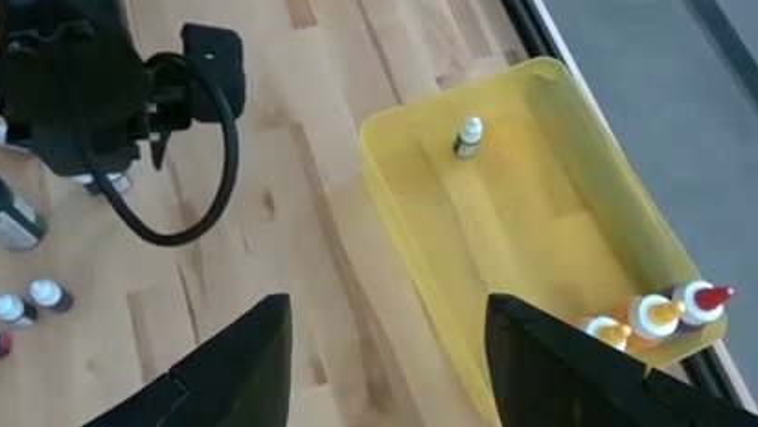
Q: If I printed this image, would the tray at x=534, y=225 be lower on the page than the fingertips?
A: no
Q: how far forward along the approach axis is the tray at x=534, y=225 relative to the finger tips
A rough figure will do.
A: 38 cm
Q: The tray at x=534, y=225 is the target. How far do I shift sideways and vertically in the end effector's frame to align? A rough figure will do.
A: 15 cm right, 13 cm down
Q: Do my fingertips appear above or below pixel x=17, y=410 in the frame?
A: above
